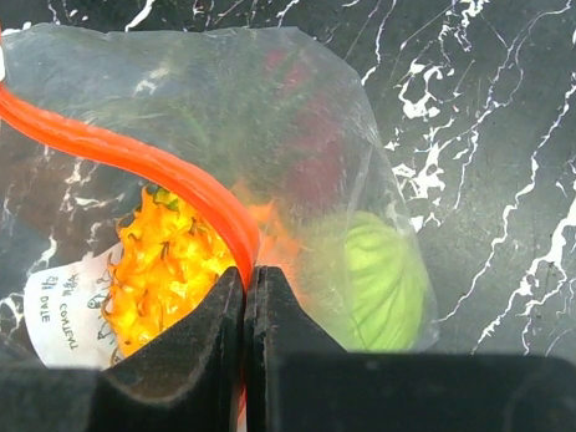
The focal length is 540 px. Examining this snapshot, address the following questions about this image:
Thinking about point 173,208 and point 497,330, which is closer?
point 173,208

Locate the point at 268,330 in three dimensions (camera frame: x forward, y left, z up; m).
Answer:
(0.097, 0.004, -0.021)

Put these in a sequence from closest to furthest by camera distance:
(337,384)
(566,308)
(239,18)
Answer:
1. (337,384)
2. (566,308)
3. (239,18)

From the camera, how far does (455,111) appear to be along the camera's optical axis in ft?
1.255

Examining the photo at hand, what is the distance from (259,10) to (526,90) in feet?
0.666

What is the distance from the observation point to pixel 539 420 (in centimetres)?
3.2

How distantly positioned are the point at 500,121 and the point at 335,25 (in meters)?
0.138

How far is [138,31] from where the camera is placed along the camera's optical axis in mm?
420

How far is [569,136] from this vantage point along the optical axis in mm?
369

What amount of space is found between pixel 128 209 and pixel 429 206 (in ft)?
0.722

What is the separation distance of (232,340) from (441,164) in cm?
30.5

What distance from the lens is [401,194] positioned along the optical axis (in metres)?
0.385

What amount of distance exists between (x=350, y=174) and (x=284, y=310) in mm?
272

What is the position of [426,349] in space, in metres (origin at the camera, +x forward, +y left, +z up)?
(0.375, -0.095, -0.092)

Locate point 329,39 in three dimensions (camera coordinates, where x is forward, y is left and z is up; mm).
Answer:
(401, -30, 131)

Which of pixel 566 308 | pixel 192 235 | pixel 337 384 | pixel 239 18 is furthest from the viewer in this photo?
pixel 239 18

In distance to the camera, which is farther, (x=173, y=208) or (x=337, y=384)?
(x=173, y=208)

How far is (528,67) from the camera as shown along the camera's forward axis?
37.6 centimetres

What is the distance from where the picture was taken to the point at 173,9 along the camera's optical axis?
422 millimetres

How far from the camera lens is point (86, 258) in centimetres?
24.2

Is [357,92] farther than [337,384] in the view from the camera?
Yes

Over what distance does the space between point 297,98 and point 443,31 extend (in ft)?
0.383

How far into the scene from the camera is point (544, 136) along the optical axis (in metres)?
0.372
